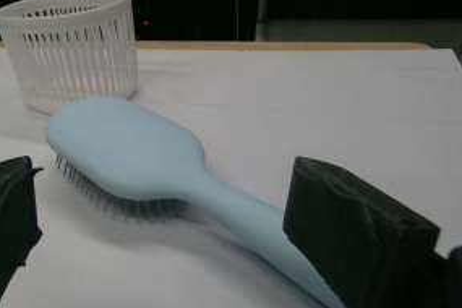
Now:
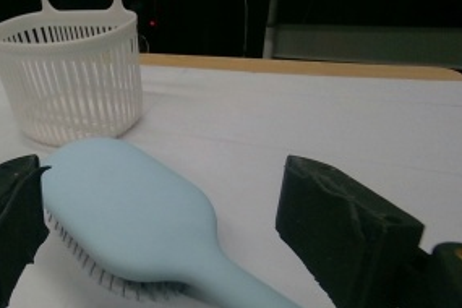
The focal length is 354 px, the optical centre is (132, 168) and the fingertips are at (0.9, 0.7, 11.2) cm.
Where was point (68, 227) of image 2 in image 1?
[75, 161]
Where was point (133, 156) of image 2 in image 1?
[130, 108]
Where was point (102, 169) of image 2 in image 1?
[105, 119]
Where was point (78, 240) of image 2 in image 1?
[84, 171]
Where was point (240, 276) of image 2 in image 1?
[226, 188]
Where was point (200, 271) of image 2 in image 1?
[193, 189]
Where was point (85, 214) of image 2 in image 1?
[91, 151]
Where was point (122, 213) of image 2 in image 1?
[123, 148]
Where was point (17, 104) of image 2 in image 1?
[22, 80]
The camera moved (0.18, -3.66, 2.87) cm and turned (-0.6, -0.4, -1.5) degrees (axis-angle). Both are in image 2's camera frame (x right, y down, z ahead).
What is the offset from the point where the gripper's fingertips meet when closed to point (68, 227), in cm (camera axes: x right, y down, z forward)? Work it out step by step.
In image 1: (75, 161)
Lens distortion: small
With the camera's turn undone = (75, 161) rotated by (0.6, 0.4, 1.5) degrees = (78, 156)
Disparity in y = 156 - 227 = -71 px
Pixels from centre = 156 - 168 = -12 px
Depth = (focal length · move down - pixels from centre · move ahead) / disparity = (354 · (-3.66) - (-12) · 2.87) / (-71) = (-1295.64 - (-34.44)) / (-71) = -1261.2 / (-71) = 17.8 cm
Right of the camera = (x - centre x) · depth / focal length = (68 - 132) · 17.8 / 354 = -3.2 cm
Down from the camera = (y - centre y) · depth / focal length = (227 - 168) · 17.8 / 354 = 3.0 cm
Offset = (right, down, depth) - fingertips = (-3.2, 3.0, 17.8) - (0.9, 0.7, 11.2) = (-4.1, 2.3, 6.6) cm
Between the fingers? no
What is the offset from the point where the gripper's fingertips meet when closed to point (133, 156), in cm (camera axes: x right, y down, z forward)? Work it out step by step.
In image 1: (130, 108)
Lens distortion: small
With the camera's turn undone = (130, 108) rotated by (0.6, 0.4, 1.5) degrees = (134, 104)
Disparity in y = 104 - 156 = -52 px
Pixels from centre = 104 - 168 = -64 px
Depth = (focal length · move down - pixels from centre · move ahead) / disparity = (354 · (-3.66) - (-64) · 2.87) / (-52) = (-1295.64 - (-183.68)) / (-52) = -1111.96 / (-52) = 21.4 cm
Right of the camera = (x - centre x) · depth / focal length = (133 - 132) · 21.4 / 354 = 0.1 cm
Down from the camera = (y - centre y) · depth / focal length = (156 - 168) · 21.4 / 354 = -0.7 cm
Offset = (right, down, depth) - fingertips = (0.1, -0.7, 21.4) - (0.9, 0.7, 11.2) = (-0.8, -1.4, 10.2) cm
Between the fingers? no
